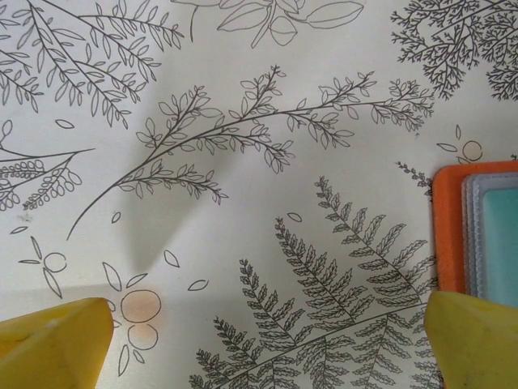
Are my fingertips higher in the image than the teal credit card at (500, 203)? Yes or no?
No.
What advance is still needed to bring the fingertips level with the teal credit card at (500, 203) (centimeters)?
2 cm.
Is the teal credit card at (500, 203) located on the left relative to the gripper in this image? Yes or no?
No.
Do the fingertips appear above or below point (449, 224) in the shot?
Below.
